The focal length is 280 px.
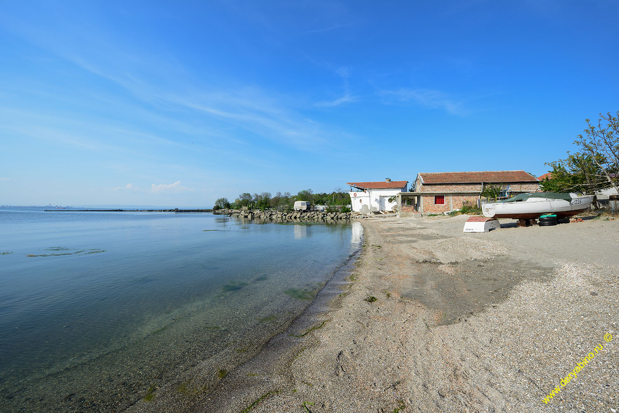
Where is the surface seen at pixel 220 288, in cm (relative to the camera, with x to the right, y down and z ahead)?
(-277, 255, 873)

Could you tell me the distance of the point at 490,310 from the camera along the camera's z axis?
16.8 feet

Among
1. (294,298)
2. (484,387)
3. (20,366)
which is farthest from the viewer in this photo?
(294,298)

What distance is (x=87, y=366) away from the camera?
178 inches

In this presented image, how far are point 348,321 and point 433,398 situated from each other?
8.12 ft

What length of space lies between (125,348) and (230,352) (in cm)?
203

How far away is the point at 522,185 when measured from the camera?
116 feet

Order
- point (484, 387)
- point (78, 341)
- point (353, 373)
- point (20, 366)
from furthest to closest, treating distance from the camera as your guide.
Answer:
1. point (78, 341)
2. point (20, 366)
3. point (353, 373)
4. point (484, 387)

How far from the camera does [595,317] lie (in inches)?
169

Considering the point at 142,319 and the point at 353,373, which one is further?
the point at 142,319

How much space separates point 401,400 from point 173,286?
805 cm

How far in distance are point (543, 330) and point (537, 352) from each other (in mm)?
717

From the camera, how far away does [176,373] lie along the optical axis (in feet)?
13.6

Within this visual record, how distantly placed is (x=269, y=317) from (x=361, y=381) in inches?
124

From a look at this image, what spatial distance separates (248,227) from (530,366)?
32.7 metres

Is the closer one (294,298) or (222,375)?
(222,375)

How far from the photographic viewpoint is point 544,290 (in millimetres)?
5734

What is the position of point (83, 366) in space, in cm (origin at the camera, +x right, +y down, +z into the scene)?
(-364, 259, 451)

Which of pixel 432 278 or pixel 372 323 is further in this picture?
pixel 432 278

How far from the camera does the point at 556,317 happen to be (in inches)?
176

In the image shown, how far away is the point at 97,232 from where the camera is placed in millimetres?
29625

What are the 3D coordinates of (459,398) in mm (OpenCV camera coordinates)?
(1577, 2022, 2949)

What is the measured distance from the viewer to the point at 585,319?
4285mm
